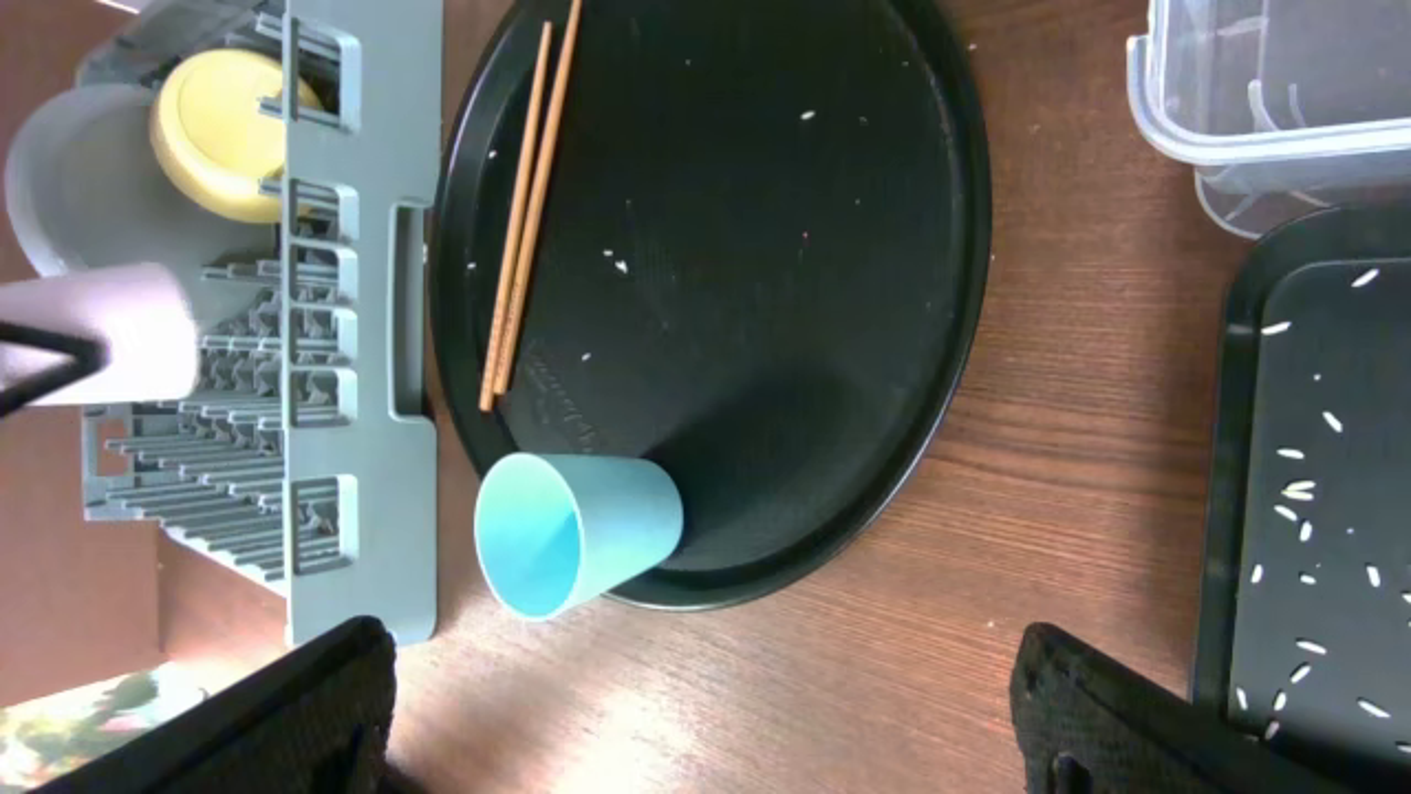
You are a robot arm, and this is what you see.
The blue cup stays put; if you carried the small yellow bowl at (217,142) there, would you move it right or left across the image? -> Right.
The small yellow bowl at (217,142) is where the blue cup needs to go. Does it have to move closer to the camera or farther from the camera? -> Farther.
In the photo, is the small yellow bowl at (217,142) further right or further left than the round black tray at (752,316)? -> Left.
From this view, does the blue cup appear wider than 0.1m? (yes/no) -> No.
The small yellow bowl at (217,142) doesn't move. Which direction in the frame, up or down, does the round black tray at (752,316) have to travel to reach it? -> Up.
Judging by the image, which way, down or up, should the round black tray at (752,316) go to reach the blue cup? -> Down.
